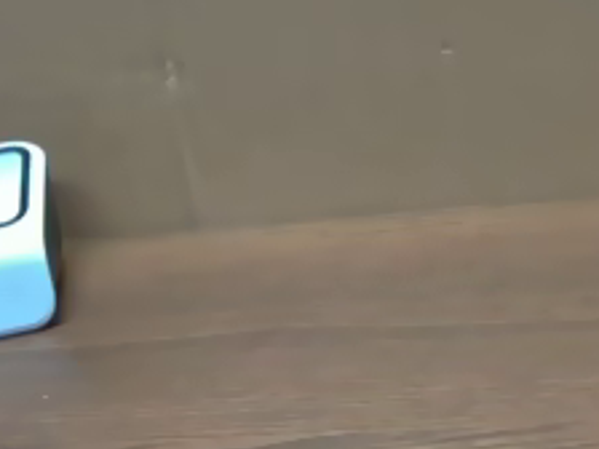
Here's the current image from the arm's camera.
Q1. From where the camera stands, is the surface at x=324, y=137 or the surface at x=562, y=410 closer? Answer in a sentence.
A1. Between the surface at x=324, y=137 and the surface at x=562, y=410, the lens is nearest to the surface at x=562, y=410.

Q2. Looking at this photo, is the surface at x=145, y=436 or the surface at x=482, y=223 farther from where the picture was taken? Answer in a sentence.
A2. Out of the surface at x=145, y=436 and the surface at x=482, y=223, the one further from the camera is the surface at x=482, y=223.

Q3. Depth of the surface at x=193, y=351 from the viewer? Answer in a sentence.
A3. The camera depth at the surface at x=193, y=351 is 19.4 inches.

Q4. Is the surface at x=52, y=268 more than 50 inches from where the picture was taken?
A4. no

Q5. Is the surface at x=177, y=78 less than 10 inches away from where the picture was taken?
A5. no

